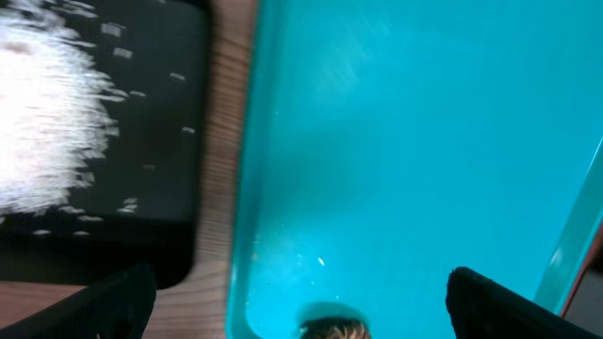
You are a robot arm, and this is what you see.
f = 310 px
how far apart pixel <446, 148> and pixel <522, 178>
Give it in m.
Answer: about 0.079m
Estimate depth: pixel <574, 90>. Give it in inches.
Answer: about 9.3in
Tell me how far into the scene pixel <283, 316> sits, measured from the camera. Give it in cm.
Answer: about 26.0cm
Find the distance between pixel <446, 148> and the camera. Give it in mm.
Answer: about 235mm
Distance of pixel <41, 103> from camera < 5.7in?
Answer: no
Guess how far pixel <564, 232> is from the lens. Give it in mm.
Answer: about 274mm
